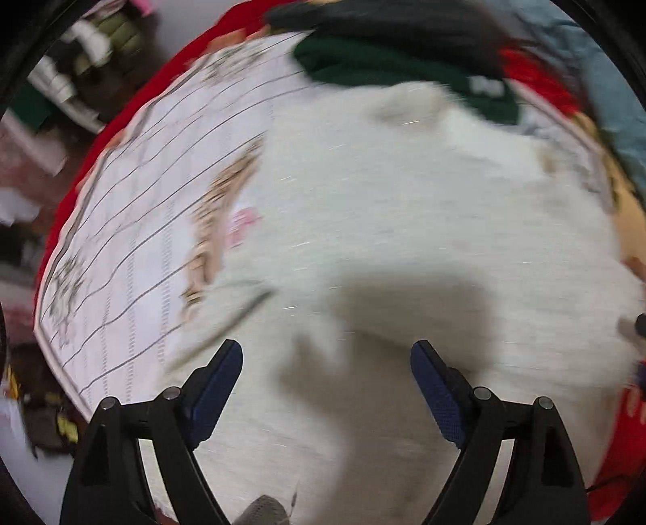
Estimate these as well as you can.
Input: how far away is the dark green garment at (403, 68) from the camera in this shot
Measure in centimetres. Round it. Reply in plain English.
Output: By my estimate, the dark green garment at (403, 68) is 21 cm from the camera.
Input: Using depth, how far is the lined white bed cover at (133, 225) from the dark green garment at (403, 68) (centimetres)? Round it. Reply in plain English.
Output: The actual distance between the lined white bed cover at (133, 225) and the dark green garment at (403, 68) is close to 39 cm.
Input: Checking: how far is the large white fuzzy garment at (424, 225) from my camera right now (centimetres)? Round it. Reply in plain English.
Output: Measured from the camera, the large white fuzzy garment at (424, 225) is 20 cm away.
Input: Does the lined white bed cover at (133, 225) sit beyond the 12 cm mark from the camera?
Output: yes
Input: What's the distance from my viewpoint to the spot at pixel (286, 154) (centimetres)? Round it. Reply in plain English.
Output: In this image, the depth of the spot at pixel (286, 154) is roughly 21 cm.
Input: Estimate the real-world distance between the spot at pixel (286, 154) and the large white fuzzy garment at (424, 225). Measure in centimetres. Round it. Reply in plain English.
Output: From the spot at pixel (286, 154) to the large white fuzzy garment at (424, 225) it is 14 cm.
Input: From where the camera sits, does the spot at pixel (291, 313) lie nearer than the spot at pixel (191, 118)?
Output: yes
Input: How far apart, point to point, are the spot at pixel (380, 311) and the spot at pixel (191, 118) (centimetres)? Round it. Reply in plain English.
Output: A string stretched from the spot at pixel (380, 311) to the spot at pixel (191, 118) would measure 38 cm.
